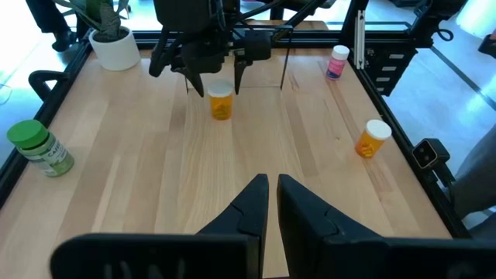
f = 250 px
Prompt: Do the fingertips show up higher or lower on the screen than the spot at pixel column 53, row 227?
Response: higher

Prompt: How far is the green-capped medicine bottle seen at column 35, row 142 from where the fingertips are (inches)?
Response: 16.9 in

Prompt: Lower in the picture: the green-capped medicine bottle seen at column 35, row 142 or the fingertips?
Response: the fingertips

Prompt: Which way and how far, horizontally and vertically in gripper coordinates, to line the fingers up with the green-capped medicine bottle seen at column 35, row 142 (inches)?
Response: 13.3 in left, then 2.9 in down

